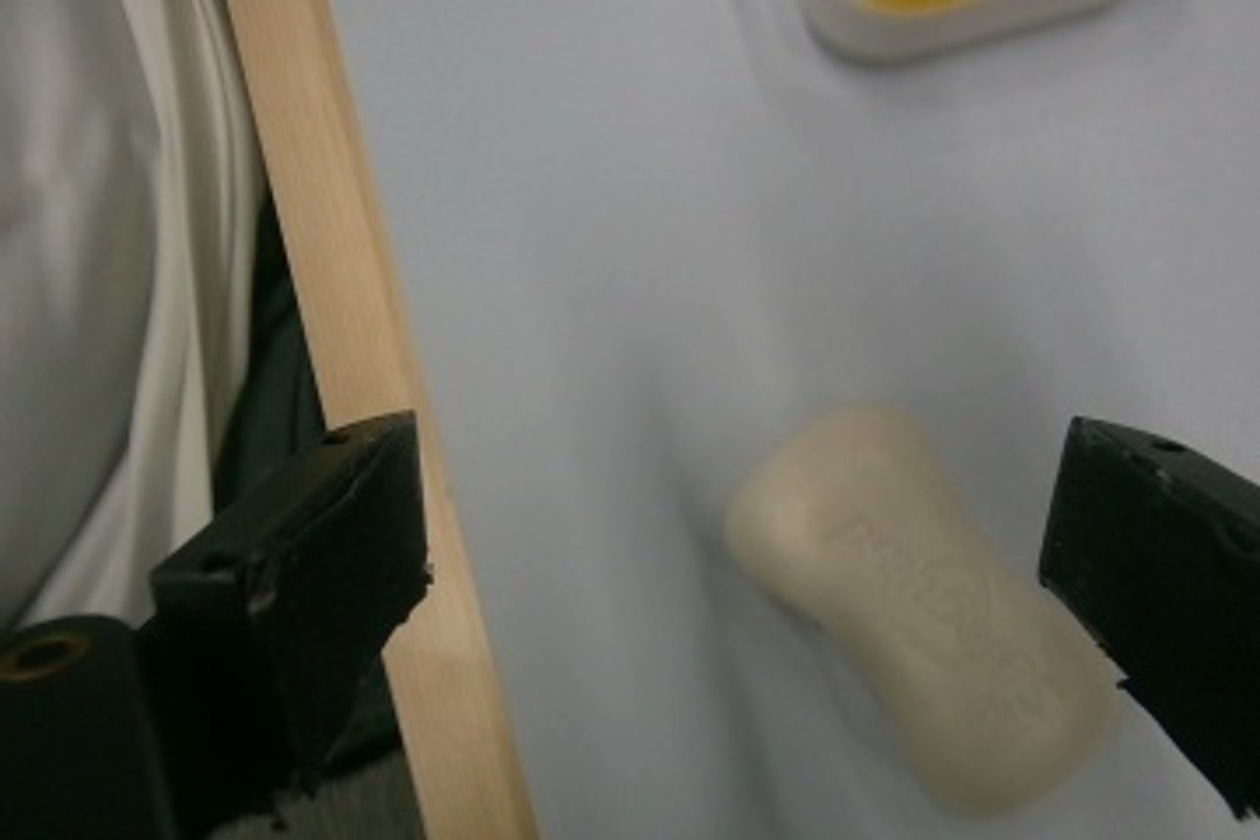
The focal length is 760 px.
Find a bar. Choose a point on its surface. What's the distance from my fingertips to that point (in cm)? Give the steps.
Where the fingertips would meet: at (717, 463), depth ≈ 11.2 cm
Bar: at (922, 607), depth ≈ 15.6 cm
Forward = object depth - fingertip depth = 15.6 - 11.2 = 4.4 cm
Right of the fingertips ≈ 4.6 cm
Down from the fingertips ≈ 3.2 cm
Total distance = √(forward² + right² + down²) = √(4.4² + 4.6² + 3.2²) = 7.1 cm
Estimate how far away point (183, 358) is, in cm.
23.4
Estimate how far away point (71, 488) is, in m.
0.227
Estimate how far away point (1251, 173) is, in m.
0.201
